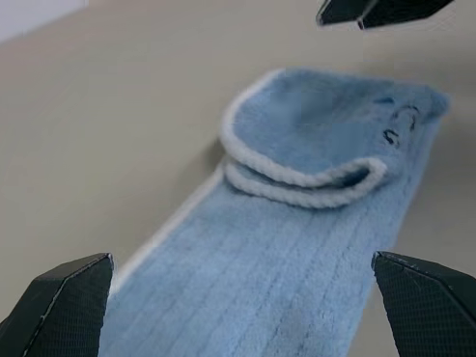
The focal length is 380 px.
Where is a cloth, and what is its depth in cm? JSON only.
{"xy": [233, 315], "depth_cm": 16.0}
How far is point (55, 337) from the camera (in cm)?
6.8
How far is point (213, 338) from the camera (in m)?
0.15
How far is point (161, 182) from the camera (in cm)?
24.7
